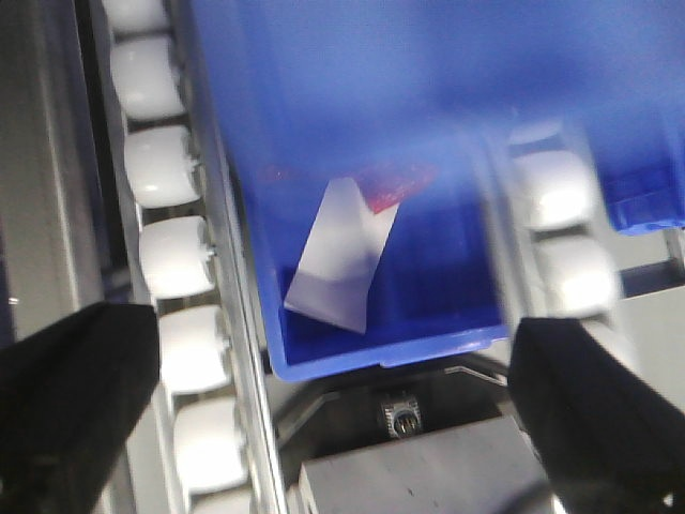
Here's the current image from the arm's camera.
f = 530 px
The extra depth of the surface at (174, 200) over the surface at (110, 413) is 13cm.
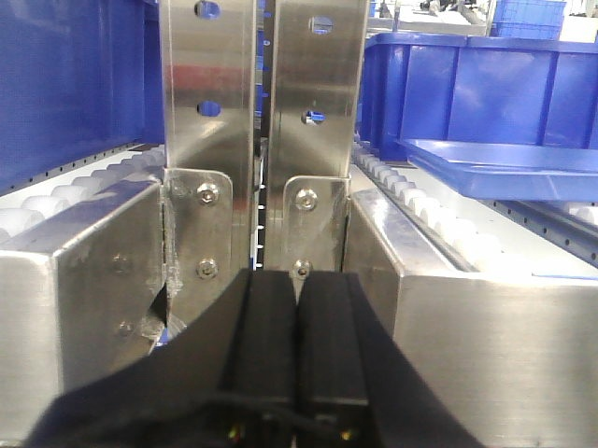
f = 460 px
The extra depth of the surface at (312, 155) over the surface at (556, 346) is 11cm.
